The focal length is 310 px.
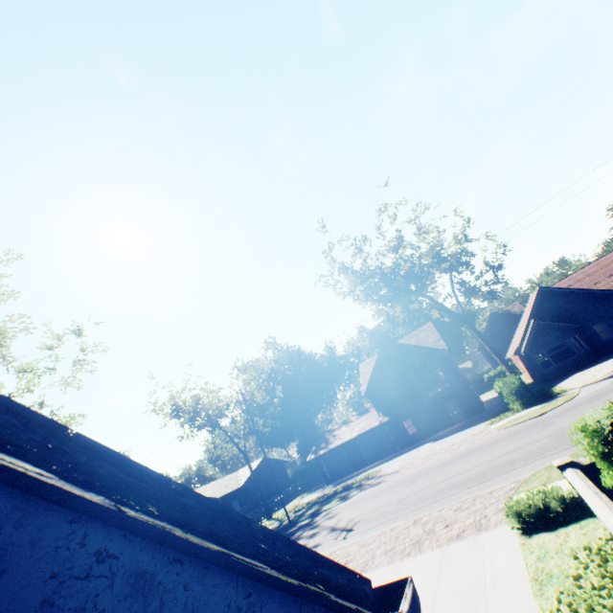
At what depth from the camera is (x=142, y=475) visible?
0.92 metres

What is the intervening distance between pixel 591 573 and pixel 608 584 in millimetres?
441

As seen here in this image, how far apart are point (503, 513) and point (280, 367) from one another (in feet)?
194

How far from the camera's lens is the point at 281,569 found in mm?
1113

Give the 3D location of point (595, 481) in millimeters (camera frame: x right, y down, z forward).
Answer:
(7464, 4518, 7922)

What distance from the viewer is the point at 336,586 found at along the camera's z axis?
1277 millimetres

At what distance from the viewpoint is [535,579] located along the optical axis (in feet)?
20.6

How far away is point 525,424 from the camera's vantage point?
18.0m

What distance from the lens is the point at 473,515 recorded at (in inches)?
401

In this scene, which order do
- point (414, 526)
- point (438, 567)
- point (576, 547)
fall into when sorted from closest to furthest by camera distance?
point (576, 547), point (438, 567), point (414, 526)

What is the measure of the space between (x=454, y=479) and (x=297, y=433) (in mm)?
54573

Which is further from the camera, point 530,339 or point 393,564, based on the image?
point 530,339

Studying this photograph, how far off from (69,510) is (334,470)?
4139 cm

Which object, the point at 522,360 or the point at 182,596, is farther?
the point at 522,360

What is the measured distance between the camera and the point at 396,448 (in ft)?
113

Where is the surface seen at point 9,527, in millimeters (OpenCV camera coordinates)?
(-687, 510, 708)

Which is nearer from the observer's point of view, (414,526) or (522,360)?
(414,526)

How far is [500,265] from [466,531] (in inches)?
934

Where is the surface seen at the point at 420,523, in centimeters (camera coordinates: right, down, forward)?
(438, 837, 1183)

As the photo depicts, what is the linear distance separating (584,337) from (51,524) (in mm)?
38333

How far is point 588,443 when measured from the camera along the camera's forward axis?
7152 millimetres

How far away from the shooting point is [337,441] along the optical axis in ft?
122

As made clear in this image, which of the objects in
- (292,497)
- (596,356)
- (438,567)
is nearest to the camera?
(438,567)
